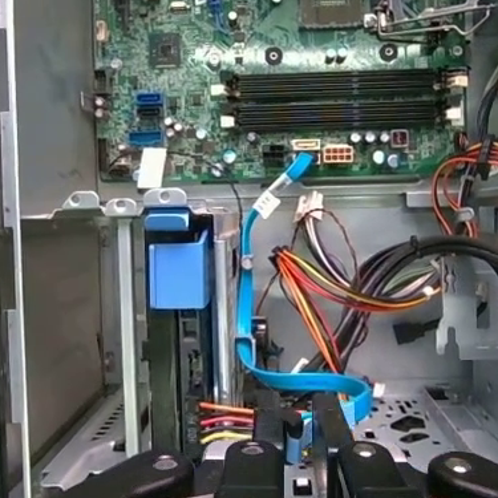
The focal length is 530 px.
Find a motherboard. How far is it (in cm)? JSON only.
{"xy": [275, 23], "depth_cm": 35.0}
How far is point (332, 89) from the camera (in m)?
0.344
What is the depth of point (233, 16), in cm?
34.1
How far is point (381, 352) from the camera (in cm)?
36.5
